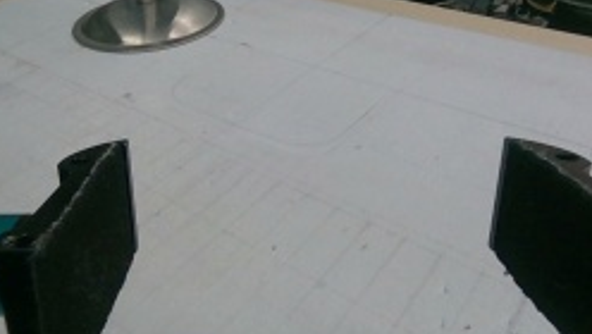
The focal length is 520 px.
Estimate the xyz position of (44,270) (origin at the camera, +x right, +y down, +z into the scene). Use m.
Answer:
(-0.033, 0.014, 0.066)

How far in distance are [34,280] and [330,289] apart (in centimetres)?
18.7

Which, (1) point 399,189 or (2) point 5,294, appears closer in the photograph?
(2) point 5,294

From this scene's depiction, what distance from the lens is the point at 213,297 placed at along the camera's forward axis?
236 millimetres

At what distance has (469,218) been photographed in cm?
27.6

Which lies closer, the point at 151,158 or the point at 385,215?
the point at 385,215

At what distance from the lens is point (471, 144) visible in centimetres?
32.8

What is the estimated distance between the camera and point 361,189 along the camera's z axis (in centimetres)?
29.5

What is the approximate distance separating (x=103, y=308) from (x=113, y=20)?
1.502ft

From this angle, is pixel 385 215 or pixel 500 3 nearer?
pixel 385 215

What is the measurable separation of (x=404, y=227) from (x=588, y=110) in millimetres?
176

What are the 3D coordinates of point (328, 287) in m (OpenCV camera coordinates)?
(0.014, 0.055, 0.240)

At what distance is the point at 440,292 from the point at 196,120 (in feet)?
0.65

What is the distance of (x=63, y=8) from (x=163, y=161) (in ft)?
1.07

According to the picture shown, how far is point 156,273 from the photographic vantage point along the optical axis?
0.811 feet

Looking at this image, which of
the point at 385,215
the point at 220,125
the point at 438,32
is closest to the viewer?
the point at 385,215

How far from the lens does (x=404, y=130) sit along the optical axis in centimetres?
34.2

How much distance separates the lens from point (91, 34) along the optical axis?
0.47 metres

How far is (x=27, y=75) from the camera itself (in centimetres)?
41.6

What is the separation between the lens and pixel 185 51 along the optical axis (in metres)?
0.45

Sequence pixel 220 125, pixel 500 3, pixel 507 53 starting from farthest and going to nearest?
pixel 500 3
pixel 507 53
pixel 220 125

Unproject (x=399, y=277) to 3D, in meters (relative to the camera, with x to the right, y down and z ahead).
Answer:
(0.047, 0.051, 0.245)

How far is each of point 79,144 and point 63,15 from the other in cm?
25.8
